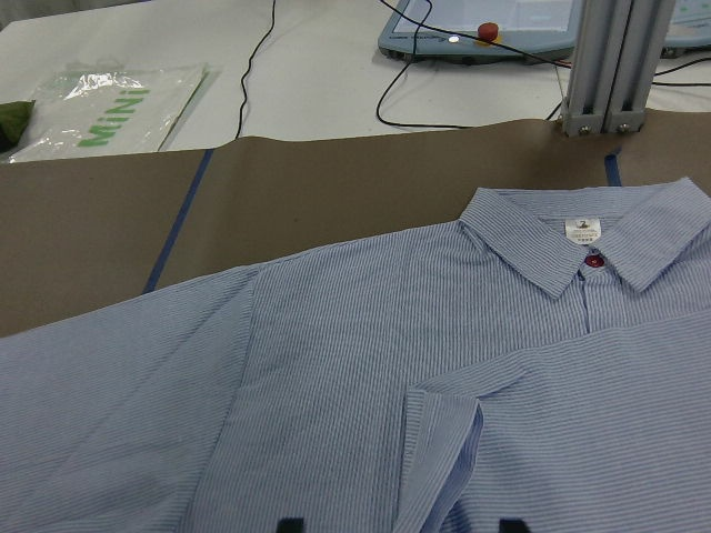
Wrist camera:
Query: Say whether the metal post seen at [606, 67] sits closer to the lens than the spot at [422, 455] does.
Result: No
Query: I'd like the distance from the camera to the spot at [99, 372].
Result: Roughly 0.402 m.
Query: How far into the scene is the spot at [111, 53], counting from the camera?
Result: Roughly 1.014 m from the viewpoint.
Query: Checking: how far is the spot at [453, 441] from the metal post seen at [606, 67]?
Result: ~0.324 m
